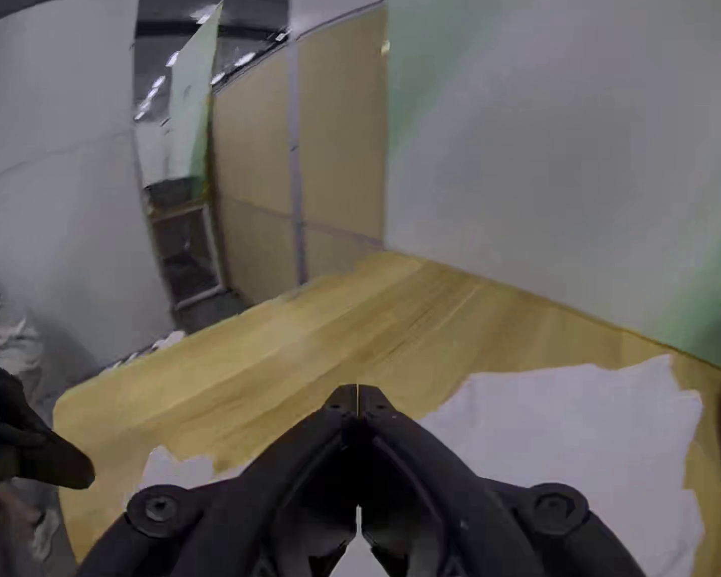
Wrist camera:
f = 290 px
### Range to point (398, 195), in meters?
Approximately 0.638 metres.

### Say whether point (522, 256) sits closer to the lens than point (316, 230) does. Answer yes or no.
Yes.

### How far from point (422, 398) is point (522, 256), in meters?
approx 0.351 metres

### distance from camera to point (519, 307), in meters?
I'd estimate 0.463 metres.

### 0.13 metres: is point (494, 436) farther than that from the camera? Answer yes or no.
Yes.

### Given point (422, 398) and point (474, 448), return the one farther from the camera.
It would be point (422, 398).

